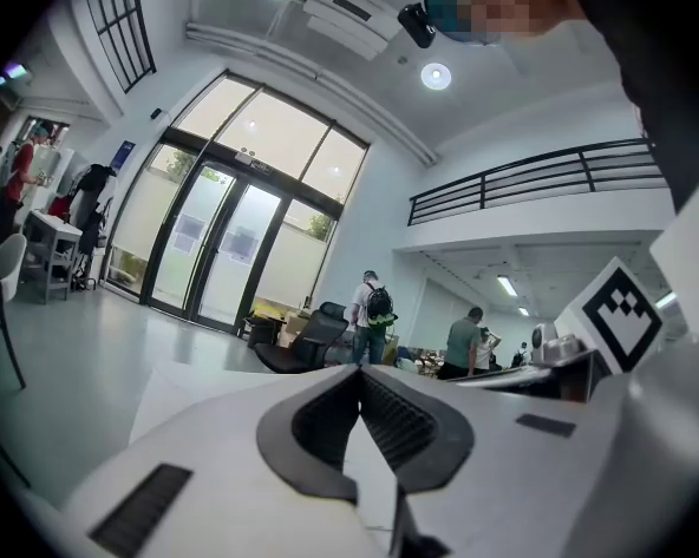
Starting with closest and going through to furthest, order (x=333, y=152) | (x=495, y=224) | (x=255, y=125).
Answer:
1. (x=495, y=224)
2. (x=255, y=125)
3. (x=333, y=152)

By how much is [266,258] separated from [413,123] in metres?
4.036

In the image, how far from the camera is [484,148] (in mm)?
2340

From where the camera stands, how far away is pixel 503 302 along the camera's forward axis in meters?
4.910

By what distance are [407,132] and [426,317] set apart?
4.271 m

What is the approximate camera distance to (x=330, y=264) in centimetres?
291.0

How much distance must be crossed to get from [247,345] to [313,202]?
2556 mm

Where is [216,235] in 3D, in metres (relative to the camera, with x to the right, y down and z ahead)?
(-2.007, -0.653, 2.323)

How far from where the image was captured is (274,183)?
2.631 m

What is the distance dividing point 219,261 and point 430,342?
487.8 centimetres

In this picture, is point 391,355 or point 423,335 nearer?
point 391,355

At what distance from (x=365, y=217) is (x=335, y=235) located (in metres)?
0.665

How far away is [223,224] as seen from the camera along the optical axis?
2362mm

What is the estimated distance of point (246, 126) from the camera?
232.6 cm

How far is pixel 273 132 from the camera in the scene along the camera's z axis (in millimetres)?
2559

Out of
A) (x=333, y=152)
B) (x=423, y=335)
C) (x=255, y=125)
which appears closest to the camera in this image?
(x=255, y=125)

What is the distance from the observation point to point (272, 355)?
1462 millimetres

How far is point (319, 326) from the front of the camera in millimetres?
1912

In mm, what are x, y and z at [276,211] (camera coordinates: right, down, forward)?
(-1194, -1099, 2721)

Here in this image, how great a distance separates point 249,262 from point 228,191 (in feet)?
3.883

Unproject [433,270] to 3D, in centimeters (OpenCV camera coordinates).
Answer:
(205.2, -20.2, 406.5)

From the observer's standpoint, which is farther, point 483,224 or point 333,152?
point 333,152
